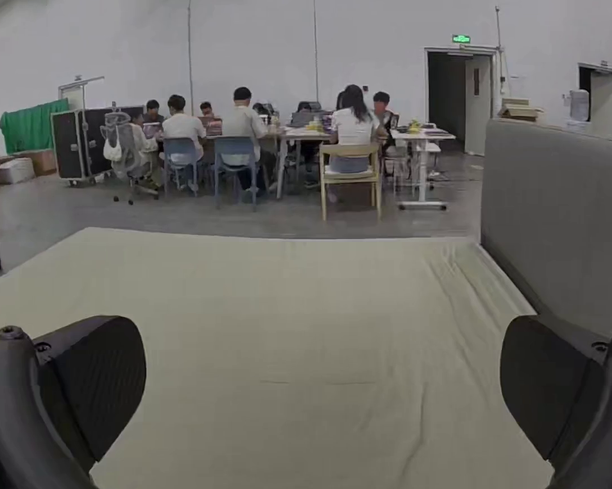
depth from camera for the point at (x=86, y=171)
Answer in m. 4.49 meters from the camera.
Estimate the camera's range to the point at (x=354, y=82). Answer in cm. Approximately 525 centimeters.
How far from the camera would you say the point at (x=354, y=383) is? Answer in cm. Depth: 66 centimeters.
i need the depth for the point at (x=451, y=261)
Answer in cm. Somewhere near 110 centimeters.
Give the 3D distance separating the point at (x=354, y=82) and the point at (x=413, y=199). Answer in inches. About 120 inches.
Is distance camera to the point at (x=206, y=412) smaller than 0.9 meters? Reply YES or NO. YES
